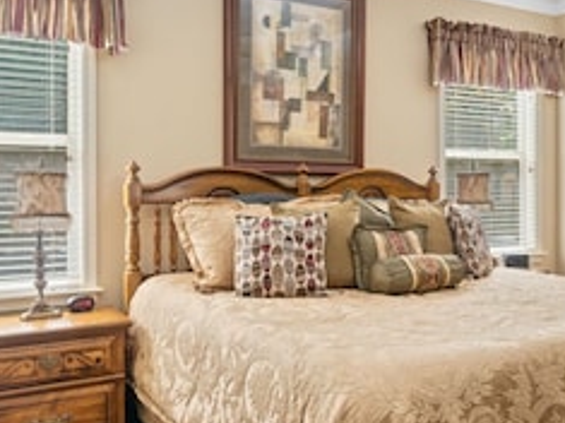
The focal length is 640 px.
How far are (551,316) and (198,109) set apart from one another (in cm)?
222

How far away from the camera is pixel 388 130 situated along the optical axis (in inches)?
170

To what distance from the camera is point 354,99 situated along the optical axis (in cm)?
412

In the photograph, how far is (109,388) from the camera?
296 cm

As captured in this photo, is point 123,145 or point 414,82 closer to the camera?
point 123,145

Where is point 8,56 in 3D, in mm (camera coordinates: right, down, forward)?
(-1336, -774, 3252)

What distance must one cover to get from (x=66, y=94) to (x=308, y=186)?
1455 mm

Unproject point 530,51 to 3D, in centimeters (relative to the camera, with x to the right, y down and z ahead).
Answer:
(190, -122, 472)

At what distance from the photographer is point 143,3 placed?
3.49 meters

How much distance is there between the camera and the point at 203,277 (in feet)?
10.0

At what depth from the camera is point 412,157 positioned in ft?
14.5

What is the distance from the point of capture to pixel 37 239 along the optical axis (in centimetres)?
320

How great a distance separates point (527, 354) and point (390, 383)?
0.48 meters

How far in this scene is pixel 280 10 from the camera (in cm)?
384

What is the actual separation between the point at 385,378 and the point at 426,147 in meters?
3.07

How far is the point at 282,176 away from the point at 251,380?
6.66 ft

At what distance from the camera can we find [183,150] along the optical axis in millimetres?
3629

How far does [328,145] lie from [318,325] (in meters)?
2.03

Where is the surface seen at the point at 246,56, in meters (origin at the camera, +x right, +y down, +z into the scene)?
(-0.19, -0.92, 3.75)
